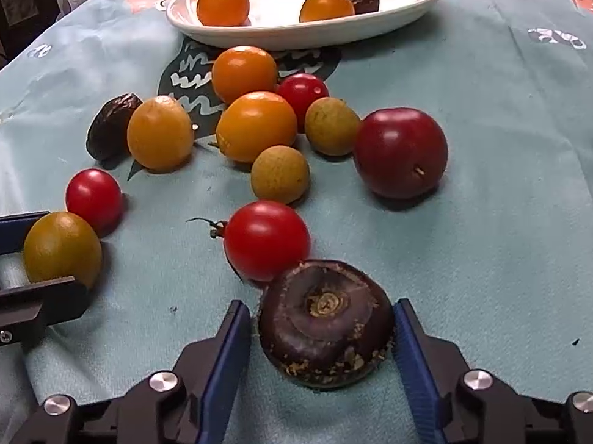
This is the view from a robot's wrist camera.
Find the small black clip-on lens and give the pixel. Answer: Can't see any small black clip-on lens.
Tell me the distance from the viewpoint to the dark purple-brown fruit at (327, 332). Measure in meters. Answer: 0.105
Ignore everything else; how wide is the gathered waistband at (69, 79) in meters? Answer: Not in the image.
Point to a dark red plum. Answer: (402, 152)
